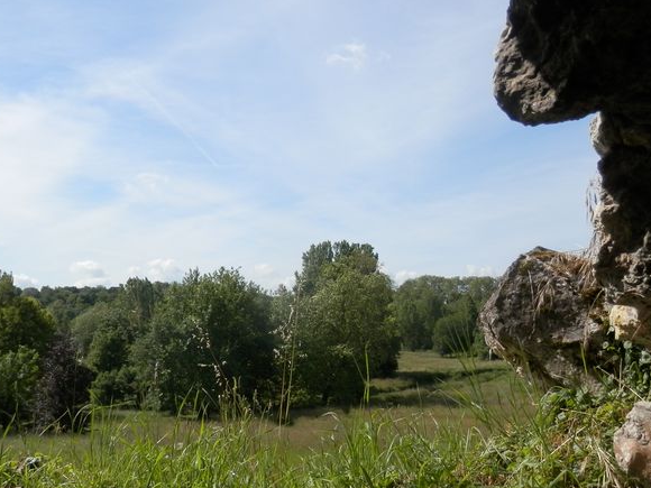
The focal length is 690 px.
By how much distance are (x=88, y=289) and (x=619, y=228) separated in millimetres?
32793

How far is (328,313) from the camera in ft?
43.6

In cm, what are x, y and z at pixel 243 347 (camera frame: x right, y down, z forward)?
(-186, 235, 1540)

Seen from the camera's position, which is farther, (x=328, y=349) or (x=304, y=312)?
(x=328, y=349)

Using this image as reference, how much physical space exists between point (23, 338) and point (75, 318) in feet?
8.01

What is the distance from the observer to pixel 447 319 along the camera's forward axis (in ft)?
19.1

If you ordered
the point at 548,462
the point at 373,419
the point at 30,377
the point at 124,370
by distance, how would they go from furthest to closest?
1. the point at 30,377
2. the point at 124,370
3. the point at 373,419
4. the point at 548,462

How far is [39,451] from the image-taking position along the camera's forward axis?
4.46 m

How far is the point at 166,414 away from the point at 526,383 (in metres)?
2.72

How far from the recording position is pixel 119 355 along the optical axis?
12724 millimetres

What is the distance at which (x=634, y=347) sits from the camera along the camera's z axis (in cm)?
422

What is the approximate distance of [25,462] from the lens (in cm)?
388

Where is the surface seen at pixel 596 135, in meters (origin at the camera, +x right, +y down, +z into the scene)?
(0.91, -0.36, 2.34)

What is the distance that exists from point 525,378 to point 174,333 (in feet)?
24.4

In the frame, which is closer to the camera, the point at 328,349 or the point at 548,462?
the point at 548,462

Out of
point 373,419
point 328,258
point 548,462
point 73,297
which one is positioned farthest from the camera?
point 73,297

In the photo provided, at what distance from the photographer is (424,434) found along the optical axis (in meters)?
4.61

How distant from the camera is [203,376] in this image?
6844 millimetres

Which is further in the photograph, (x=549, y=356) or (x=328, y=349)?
(x=328, y=349)

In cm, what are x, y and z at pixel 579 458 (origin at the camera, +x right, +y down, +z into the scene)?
(137, 116, 362)

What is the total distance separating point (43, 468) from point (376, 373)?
660 cm

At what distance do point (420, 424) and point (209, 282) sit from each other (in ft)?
52.3

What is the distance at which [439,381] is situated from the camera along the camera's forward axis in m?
4.77
